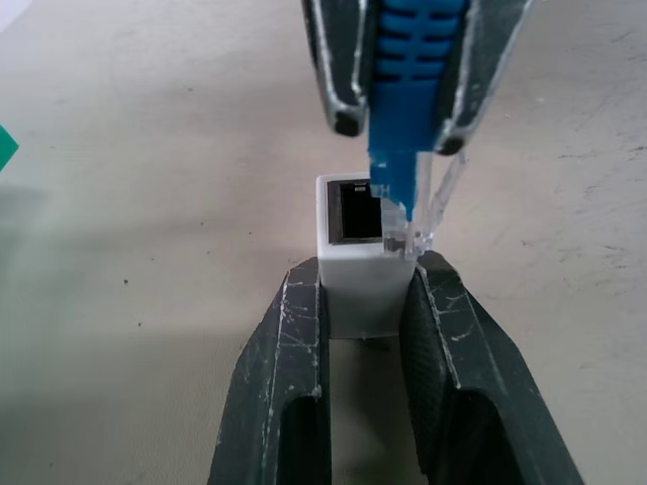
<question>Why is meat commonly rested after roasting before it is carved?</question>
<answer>Resting allows the meat to retain more of its juices when it is carved.</answer>
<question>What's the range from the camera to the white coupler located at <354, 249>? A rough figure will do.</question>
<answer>0.07 metres</answer>
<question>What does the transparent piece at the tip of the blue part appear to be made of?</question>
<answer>Clear plastic</answer>
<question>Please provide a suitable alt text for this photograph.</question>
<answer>Two dark grippers hold a blue cable with a clear connector and a white socket block above a pale, speckled surface.</answer>
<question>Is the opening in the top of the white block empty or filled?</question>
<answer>The opening appears to be empty.</answer>
